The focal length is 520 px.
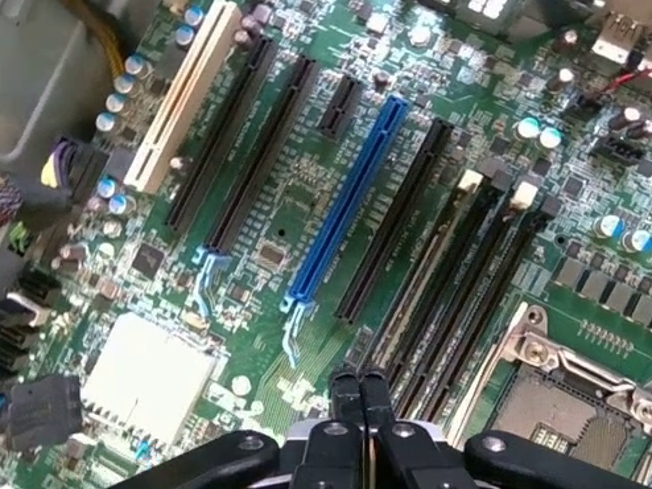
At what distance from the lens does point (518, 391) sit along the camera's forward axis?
20.9cm

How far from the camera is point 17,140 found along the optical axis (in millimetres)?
198

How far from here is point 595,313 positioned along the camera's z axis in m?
0.21

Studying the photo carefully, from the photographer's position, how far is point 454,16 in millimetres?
213

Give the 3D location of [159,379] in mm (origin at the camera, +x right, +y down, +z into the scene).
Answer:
(-70, 57, 217)

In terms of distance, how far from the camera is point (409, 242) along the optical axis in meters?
0.21

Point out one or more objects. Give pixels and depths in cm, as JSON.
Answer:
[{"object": "empty processor socket", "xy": [573, 393], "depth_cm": 20.6}]

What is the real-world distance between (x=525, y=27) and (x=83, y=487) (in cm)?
27.3

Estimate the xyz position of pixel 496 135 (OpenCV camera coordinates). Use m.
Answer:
(0.070, -0.045, 0.213)

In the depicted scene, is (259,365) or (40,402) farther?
(259,365)

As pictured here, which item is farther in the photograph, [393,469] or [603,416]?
[603,416]

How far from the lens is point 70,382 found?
0.19m

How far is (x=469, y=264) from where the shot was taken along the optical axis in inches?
8.31

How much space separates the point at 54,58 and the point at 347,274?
0.467 ft

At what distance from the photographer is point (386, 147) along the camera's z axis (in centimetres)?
20.6

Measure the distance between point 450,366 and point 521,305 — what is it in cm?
3.8

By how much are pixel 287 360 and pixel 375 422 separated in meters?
0.10

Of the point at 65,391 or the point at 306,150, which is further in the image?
the point at 306,150
